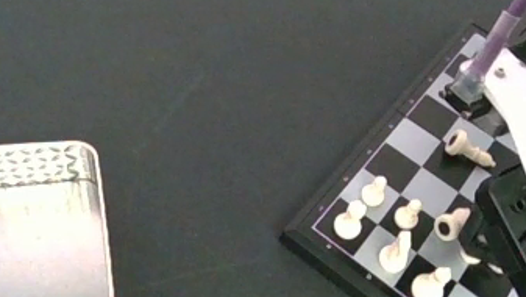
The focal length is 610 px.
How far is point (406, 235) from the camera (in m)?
0.384
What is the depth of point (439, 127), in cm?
46.7
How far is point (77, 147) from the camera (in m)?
0.371
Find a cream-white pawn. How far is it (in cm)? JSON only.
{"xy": [348, 222], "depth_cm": 40.1}
